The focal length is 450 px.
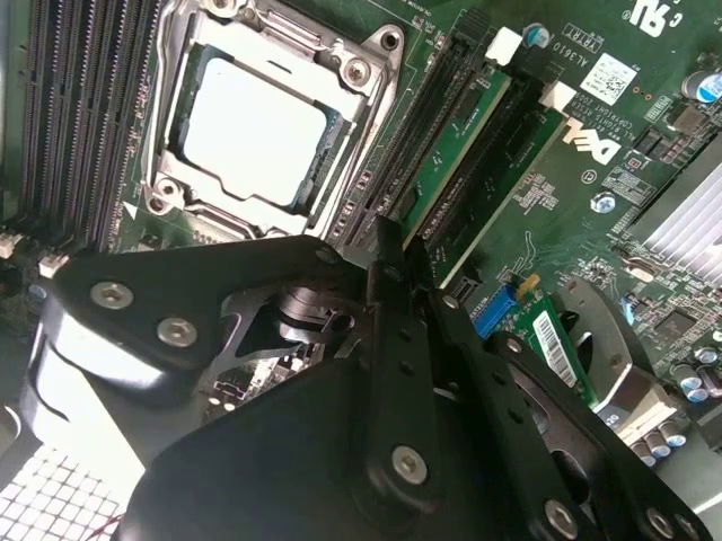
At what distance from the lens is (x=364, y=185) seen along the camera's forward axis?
16.5 centimetres

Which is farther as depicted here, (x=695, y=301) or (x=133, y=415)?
(x=695, y=301)

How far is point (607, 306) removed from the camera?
13.3 cm

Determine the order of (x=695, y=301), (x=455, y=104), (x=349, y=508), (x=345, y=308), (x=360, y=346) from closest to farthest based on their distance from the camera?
1. (x=349, y=508)
2. (x=360, y=346)
3. (x=345, y=308)
4. (x=455, y=104)
5. (x=695, y=301)

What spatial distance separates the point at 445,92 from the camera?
0.146 meters

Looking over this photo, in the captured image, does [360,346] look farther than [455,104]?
No

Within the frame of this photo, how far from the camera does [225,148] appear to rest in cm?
15.8

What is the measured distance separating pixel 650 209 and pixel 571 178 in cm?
3.0

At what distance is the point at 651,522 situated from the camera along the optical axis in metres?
0.077

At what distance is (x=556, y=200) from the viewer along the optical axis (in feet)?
0.530

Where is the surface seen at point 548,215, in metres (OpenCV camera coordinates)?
(0.070, -0.019, 0.165)

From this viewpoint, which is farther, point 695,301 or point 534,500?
point 695,301

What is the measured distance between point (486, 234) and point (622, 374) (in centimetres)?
7.2

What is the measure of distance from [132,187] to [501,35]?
0.145m

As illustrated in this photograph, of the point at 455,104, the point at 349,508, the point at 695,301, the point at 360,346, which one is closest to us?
the point at 349,508

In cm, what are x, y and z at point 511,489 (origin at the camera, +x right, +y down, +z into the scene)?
(2.4, 3.5, 6.9)

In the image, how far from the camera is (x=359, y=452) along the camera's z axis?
67mm

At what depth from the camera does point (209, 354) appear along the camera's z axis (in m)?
0.074

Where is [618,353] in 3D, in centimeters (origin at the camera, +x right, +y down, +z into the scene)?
(7.0, 2.3, 11.9)

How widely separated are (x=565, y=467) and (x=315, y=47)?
5.30 inches

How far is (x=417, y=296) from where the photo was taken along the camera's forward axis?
133 mm

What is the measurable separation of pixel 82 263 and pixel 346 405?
0.052m

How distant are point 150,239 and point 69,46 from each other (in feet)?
0.243
